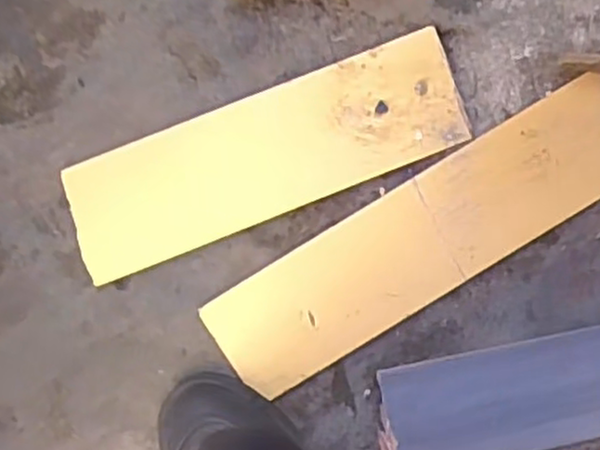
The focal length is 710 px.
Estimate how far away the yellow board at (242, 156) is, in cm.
51.8
